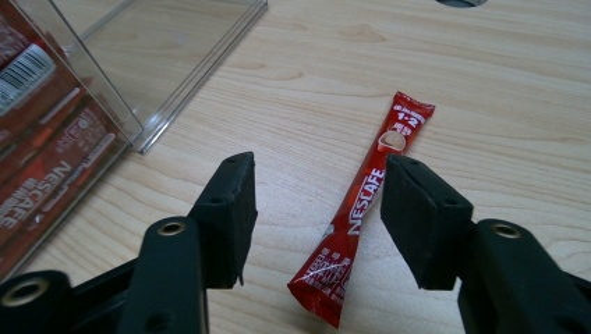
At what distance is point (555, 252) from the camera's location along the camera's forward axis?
0.142m

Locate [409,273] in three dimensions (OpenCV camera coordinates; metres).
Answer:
(0.054, 0.050, 0.142)

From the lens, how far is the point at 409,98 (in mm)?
199

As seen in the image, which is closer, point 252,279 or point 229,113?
point 252,279

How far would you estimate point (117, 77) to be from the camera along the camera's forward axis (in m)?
0.240

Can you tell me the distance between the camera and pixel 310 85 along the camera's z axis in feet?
0.722

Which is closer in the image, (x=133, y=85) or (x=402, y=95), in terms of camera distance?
(x=402, y=95)

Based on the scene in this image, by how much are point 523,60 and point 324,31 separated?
5.94 inches

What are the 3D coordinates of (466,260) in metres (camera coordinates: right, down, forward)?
(0.041, 0.023, 0.072)

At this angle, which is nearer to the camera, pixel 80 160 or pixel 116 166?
pixel 80 160

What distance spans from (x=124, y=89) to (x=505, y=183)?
10.37 inches

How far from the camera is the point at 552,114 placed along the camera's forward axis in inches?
7.41

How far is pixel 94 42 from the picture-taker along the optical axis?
27.2 centimetres

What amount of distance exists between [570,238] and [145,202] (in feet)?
0.731

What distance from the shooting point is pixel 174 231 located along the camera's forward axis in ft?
0.226

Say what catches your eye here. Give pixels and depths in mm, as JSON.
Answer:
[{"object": "red coffee stick", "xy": [365, 202], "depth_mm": 150}]

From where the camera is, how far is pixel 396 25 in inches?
9.94
